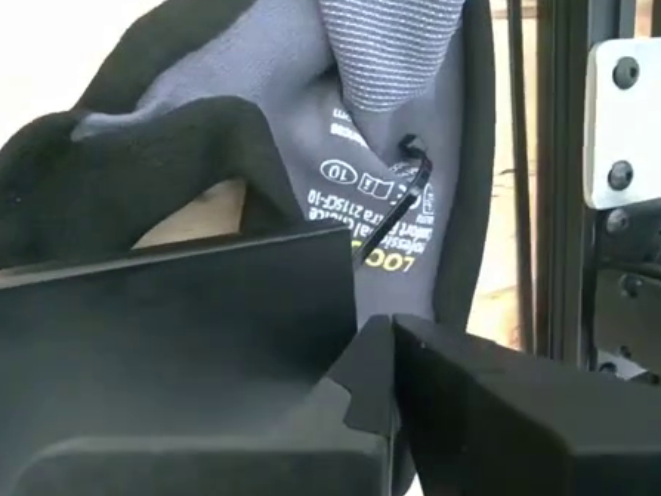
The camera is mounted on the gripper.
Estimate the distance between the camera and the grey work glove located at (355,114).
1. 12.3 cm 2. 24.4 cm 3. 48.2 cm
1.
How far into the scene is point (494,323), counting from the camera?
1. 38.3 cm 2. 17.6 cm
2.
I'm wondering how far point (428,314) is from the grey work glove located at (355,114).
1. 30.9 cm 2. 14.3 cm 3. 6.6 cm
3.
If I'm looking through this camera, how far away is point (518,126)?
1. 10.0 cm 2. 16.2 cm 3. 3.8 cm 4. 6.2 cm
2.
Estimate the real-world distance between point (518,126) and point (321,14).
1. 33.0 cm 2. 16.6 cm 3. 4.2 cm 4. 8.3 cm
4.
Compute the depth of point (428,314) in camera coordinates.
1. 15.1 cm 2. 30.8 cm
1.
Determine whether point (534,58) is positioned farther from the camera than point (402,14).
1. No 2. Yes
2.
